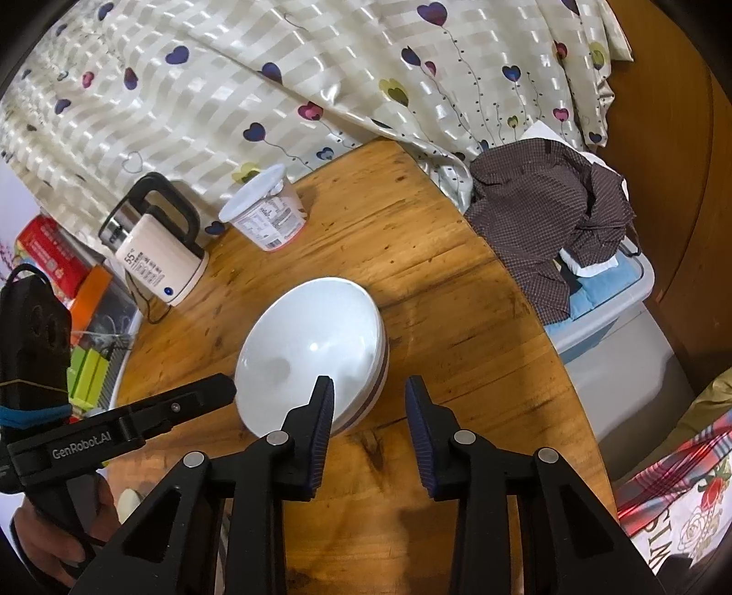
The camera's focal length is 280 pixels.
1. Tell which is farther away: point (583, 163) or point (185, 143).
point (185, 143)
2. Which is further into the scene, point (294, 251) or point (169, 156)?
point (169, 156)
3. Estimate the distance from the camera to point (206, 169). [inches] Just the number.
18.7
4. Are the camera and point (495, 305) more than 10 inches apart? Return a boolean.
False
5. what's the real distance point (185, 143) to point (495, 305)
[inches] Just the number.
25.6
6. Estimate the camera's range to point (365, 437). [inches] Just the number.
7.1
7. what is distance between point (206, 169) and point (294, 251)
[inches] Just the number.
13.9
